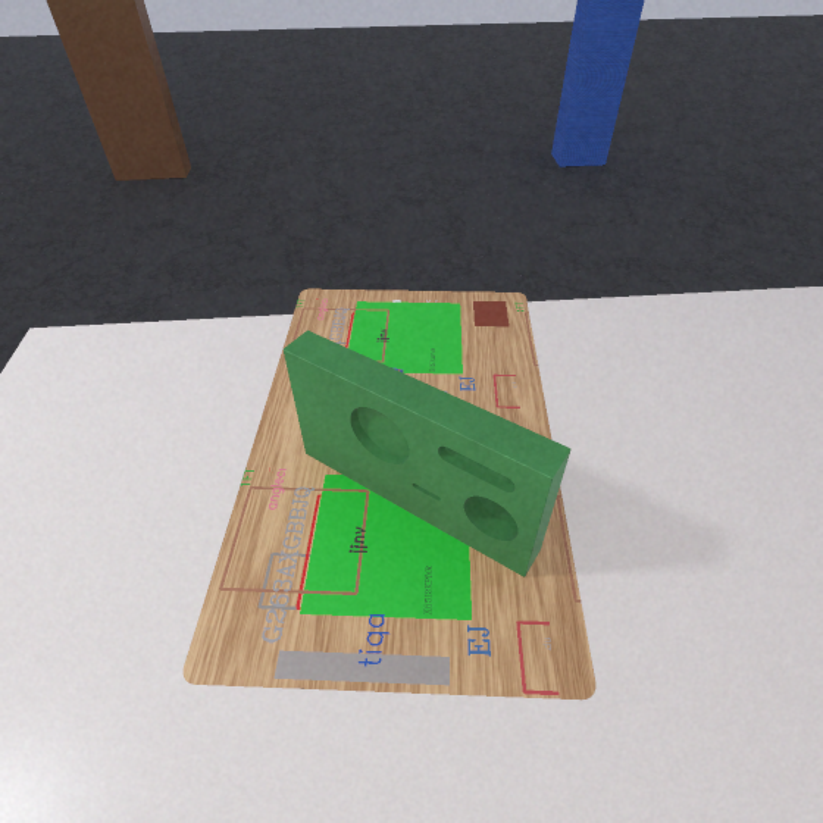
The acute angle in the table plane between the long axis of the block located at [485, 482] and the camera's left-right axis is 34 degrees.
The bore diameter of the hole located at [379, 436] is 46 mm.
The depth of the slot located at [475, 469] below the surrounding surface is 6 mm.
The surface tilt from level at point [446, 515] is 90 degrees.
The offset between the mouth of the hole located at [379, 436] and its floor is 8 mm.
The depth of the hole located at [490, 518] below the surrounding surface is 15 mm.
